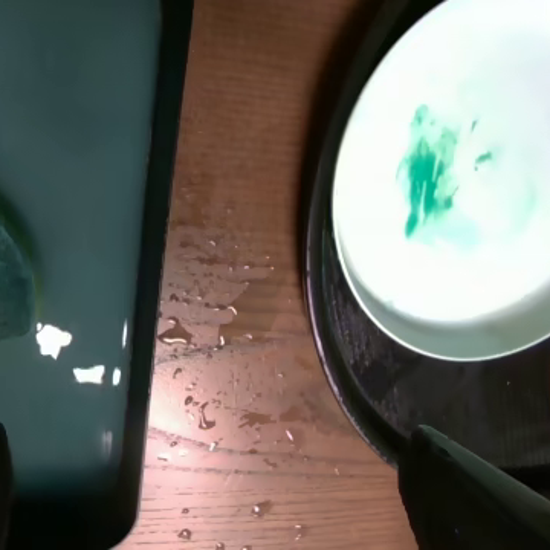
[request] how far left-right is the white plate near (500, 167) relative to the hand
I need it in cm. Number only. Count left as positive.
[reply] -15
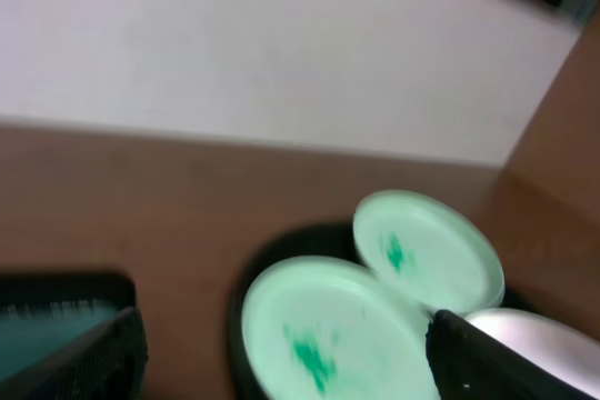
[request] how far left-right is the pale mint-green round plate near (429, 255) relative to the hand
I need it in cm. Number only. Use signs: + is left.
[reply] -18
